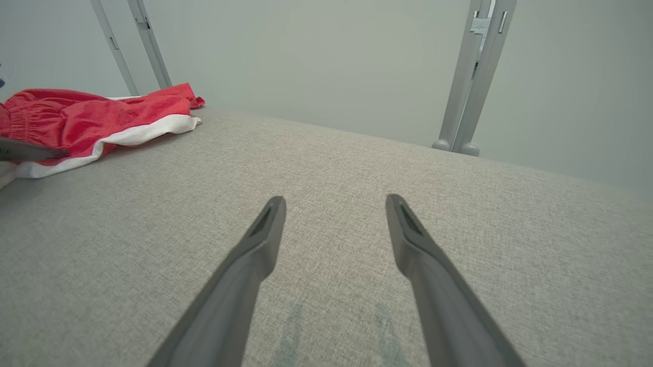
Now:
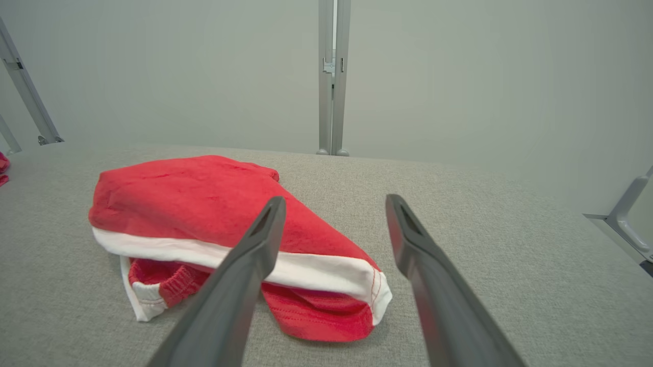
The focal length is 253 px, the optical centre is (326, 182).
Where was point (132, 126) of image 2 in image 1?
[234, 92]
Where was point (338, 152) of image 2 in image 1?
[465, 146]
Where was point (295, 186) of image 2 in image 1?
[438, 216]
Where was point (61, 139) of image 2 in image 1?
hidden
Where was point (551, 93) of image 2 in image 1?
out of view
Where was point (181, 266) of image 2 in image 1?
out of view
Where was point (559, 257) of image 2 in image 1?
out of view
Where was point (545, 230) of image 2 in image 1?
out of view
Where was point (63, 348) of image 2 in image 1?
out of view
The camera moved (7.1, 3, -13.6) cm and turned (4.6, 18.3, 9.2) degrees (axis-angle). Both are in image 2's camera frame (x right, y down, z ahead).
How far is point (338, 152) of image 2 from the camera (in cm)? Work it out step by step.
Same point in image 1: (465, 146)
Lens distortion: small
Corrected for the turn = (465, 146) rotated by (-4.6, -18.3, -9.2) degrees = (367, 156)
Shift in x = 367 - 338 = 29 px
Pixels from centre = 367 - 326 = 41 px
Depth = (focal length * move right - pixels from centre * move ahead) / shift = (253 * 7.1 - 41 * (-13.6)) / 29 = (1796.3 - (-557.6)) / 29 = 2353.9 / 29 = 81.2 cm
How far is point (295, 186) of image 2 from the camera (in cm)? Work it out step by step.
Same point in image 1: (438, 216)
Lens distortion: small
Corrected for the turn = (438, 216) rotated by (-4.6, -18.3, -9.2) degrees = (357, 222)
Shift in x = 357 - 295 = 62 px
Pixels from centre = 357 - 326 = 31 px
Depth = (focal length * move right - pixels from centre * move ahead) / shift = (253 * 7.1 - 31 * (-13.6)) / 62 = (1796.3 - (-421.6)) / 62 = 2217.9 / 62 = 35.8 cm
